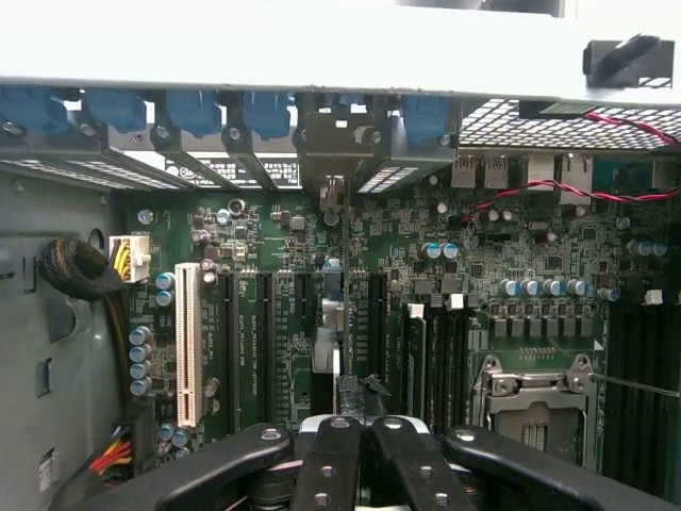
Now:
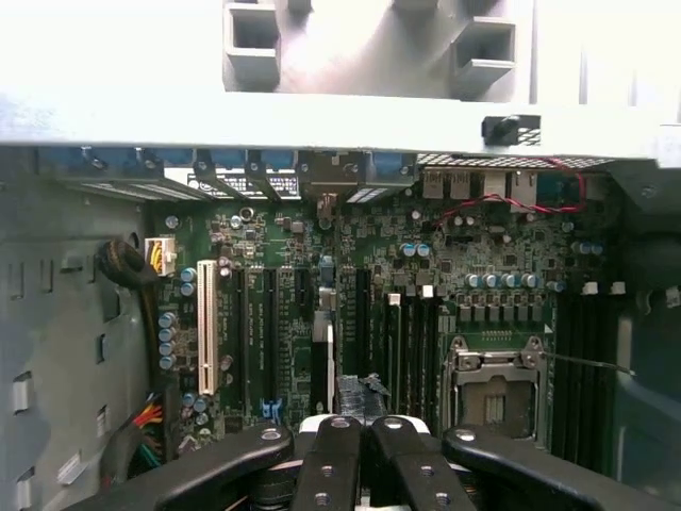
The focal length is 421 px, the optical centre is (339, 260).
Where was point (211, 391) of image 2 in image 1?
[192, 422]
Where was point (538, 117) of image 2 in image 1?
[672, 44]
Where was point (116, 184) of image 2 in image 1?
[48, 161]
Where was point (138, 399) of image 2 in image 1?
[103, 434]
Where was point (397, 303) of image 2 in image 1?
[420, 316]
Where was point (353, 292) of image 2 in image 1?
[365, 301]
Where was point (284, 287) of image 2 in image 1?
[282, 296]
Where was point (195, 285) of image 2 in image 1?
[173, 294]
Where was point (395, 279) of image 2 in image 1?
[416, 286]
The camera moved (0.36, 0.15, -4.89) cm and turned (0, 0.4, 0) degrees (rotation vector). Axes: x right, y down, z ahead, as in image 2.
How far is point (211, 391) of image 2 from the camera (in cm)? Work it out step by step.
In image 1: (192, 422)
Lens distortion: small
Without the rotation = (192, 422) rotated by (0, -0.4, 0) degrees = (189, 422)
Disparity in y = 422 − 391 = 31 px
Pixels from centre = 422 − 260 = 162 px
Depth = (focal length × move down − pixels from centre × move ahead) ÷ disparity = (421 × 0.15 − 162 × (-4.89)) ÷ 31 = (63.15 − (-792.18)) ÷ 31 = 855.33 ÷ 31 = 27.6 cm
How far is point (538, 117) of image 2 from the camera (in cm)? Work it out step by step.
In image 1: (672, 44)
Lens distortion: small
Without the rotation = (672, 44) rotated by (0, -0.4, 0) degrees = (667, 45)
Disparity in x = 667 − 538 = 129 px
Pixels from centre = 667 − 339 = 328 px
Depth = (focal length × move right − pixels from centre × move ahead) ÷ disparity = (421 × 0.36 − 328 × (-4.89)) ÷ 129 = (151.56 − (-1603.92)) ÷ 129 = 1755.48 ÷ 129 = 13.6 cm
